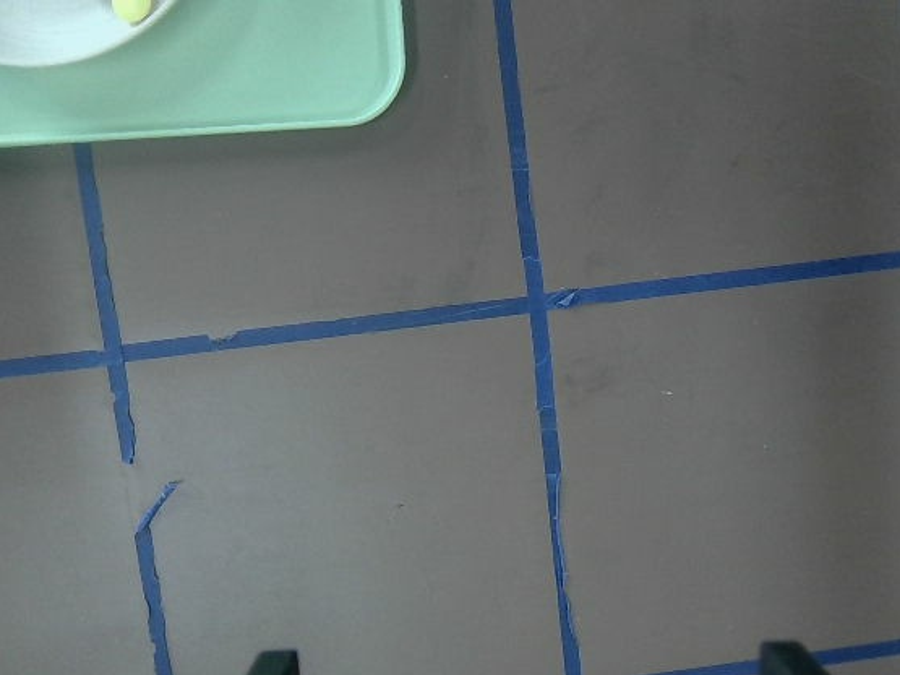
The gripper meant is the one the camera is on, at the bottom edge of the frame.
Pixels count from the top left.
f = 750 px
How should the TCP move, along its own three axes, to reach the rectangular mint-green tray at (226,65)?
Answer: Shift 14.9 cm to the left, 21.0 cm up and 27.7 cm forward.
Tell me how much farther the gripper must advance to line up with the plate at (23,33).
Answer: Approximately 26.8 cm.
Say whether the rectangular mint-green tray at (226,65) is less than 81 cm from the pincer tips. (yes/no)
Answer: Yes
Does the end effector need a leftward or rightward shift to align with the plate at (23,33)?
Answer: Confirmed: left.
